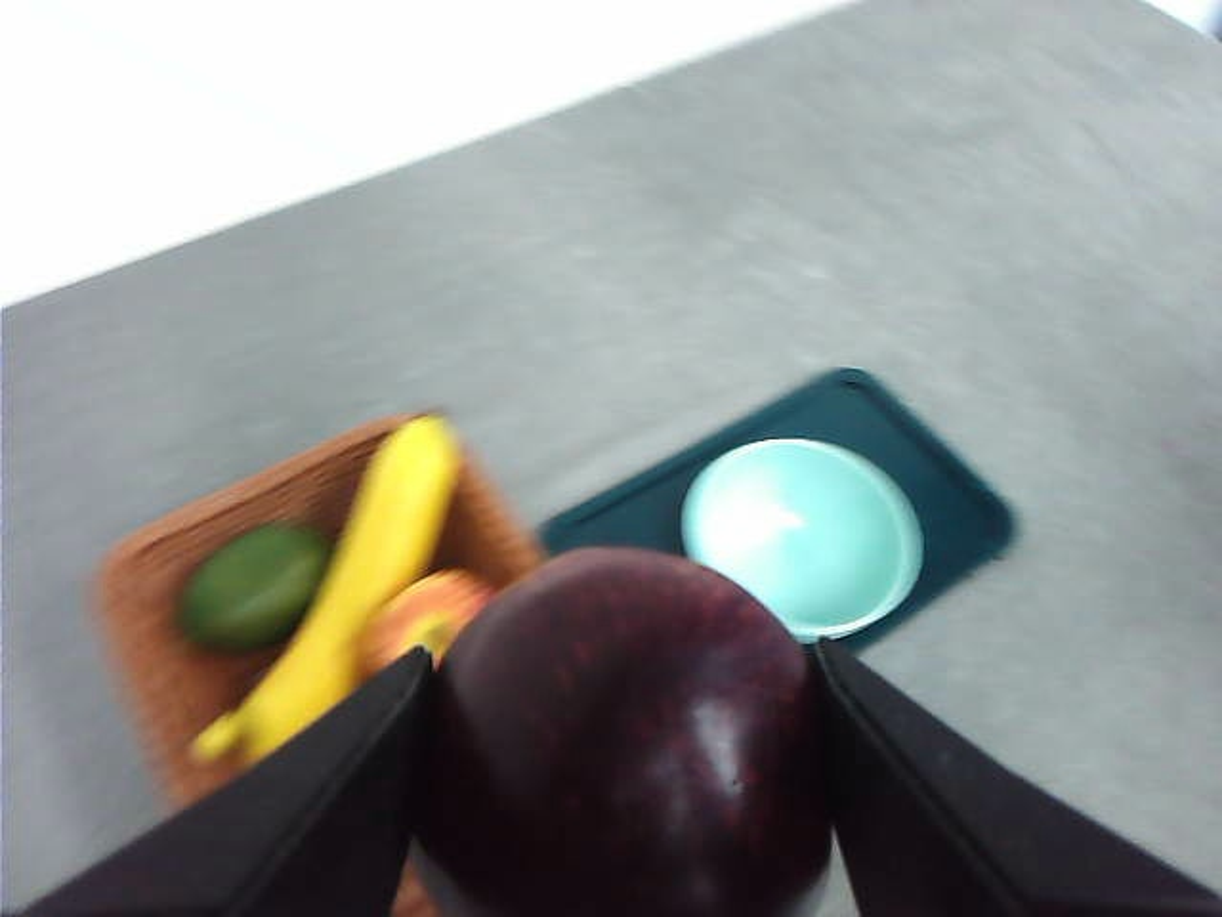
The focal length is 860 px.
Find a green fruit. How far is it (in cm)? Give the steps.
Location: (254, 585)
Endpoints: (209, 556), (301, 617)
Size in the image = √((301 − 209)² + (617 − 556)²) = 110 px
Real size ≈ 5.6 cm
Distance = focal length × real size ÷ size in the image = 860 × 5.6 ÷ 110 = 43.8 cm
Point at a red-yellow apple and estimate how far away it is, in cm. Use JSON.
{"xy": [424, 616], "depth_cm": 41.1}
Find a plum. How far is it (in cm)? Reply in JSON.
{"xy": [627, 738], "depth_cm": 9.1}
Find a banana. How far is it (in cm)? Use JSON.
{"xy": [373, 553], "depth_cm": 44.2}
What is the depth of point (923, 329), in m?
0.640
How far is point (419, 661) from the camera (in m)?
0.115
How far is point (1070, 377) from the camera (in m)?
0.618
